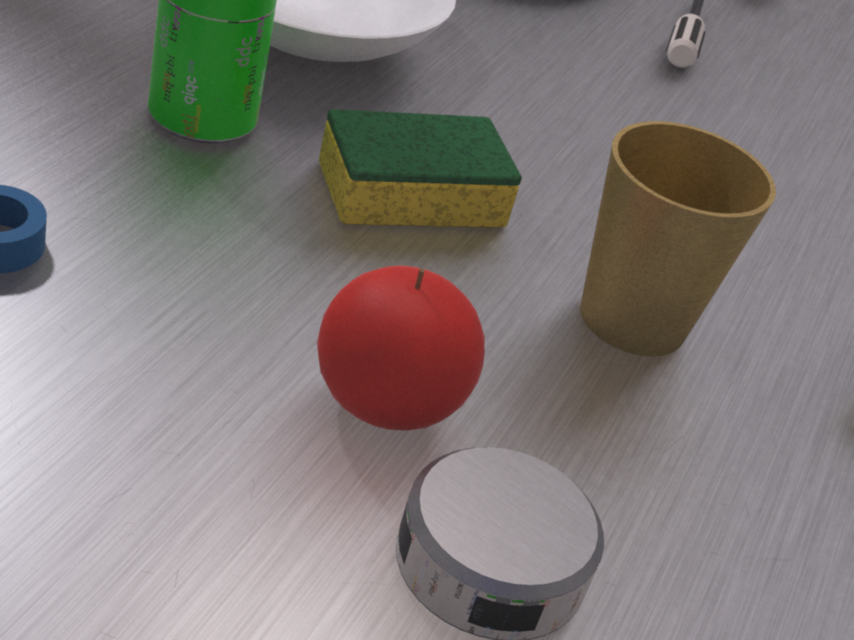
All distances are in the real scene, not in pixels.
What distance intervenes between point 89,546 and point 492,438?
7.91 inches

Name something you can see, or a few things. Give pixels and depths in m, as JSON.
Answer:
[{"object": "can", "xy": [498, 543], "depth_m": 0.554}, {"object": "sponge", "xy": [418, 169], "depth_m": 0.760}]

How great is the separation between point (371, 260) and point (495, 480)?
0.20m

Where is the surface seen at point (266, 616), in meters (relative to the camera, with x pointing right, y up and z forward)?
(-0.064, -0.119, 0.544)

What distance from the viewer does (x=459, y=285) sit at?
0.75 metres

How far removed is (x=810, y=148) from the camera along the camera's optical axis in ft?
3.16

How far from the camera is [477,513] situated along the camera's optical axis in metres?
0.56

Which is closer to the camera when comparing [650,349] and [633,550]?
[633,550]

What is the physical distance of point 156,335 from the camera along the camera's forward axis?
2.167 feet

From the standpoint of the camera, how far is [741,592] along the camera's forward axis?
2.006 feet

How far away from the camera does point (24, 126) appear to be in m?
0.78

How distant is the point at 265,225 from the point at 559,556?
0.932ft

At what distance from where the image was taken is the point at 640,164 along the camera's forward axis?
2.399 feet

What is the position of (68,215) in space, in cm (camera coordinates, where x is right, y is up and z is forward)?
(-19.0, 5.6, 71.9)

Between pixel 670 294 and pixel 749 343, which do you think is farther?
pixel 749 343

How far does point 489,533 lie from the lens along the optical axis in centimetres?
55.7

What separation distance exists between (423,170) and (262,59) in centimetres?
11.7

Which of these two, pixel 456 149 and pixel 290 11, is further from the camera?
pixel 290 11
